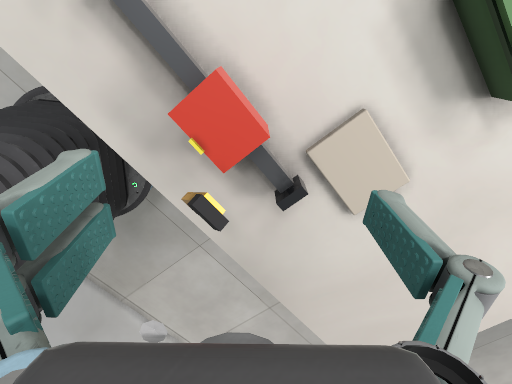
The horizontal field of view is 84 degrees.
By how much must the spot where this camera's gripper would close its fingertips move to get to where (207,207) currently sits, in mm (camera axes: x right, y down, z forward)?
(-40, 11, 144)

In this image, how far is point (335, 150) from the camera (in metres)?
0.409

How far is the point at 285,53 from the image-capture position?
363 mm

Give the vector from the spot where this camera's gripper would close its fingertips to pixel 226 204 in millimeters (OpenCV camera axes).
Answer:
(-41, 16, 332)

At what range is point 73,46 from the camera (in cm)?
35.6

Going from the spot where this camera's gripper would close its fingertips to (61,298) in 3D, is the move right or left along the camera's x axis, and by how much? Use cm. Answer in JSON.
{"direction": "left", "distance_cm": 6.1}

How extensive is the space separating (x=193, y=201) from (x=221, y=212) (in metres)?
0.035

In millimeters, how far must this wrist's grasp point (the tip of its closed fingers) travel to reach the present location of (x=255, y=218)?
348

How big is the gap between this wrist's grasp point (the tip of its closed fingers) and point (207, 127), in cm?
19.8

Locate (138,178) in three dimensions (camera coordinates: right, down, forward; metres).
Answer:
(-0.428, -0.049, 1.028)

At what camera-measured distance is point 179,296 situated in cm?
164.0

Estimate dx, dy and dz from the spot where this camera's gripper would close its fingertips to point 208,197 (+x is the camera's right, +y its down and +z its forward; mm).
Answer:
(-41, 1, 157)

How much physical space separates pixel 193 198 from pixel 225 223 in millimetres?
41

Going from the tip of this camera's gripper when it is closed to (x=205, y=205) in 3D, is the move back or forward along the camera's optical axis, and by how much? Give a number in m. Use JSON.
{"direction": "forward", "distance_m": 0.142}

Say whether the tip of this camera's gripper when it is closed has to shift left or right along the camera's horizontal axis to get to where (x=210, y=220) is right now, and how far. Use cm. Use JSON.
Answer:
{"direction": "left", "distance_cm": 3.8}

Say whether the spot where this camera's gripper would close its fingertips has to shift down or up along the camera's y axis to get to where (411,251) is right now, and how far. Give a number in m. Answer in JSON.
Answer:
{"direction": "down", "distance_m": 0.017}

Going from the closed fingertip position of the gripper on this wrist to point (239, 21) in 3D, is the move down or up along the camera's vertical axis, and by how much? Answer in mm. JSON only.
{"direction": "up", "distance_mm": 213}

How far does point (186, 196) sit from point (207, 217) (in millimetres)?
72

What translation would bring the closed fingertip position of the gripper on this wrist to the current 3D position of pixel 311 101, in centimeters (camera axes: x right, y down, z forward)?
(8.4, -12.9, 25.8)

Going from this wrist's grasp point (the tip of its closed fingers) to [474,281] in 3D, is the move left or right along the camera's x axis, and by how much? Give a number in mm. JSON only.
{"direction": "right", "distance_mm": 71}
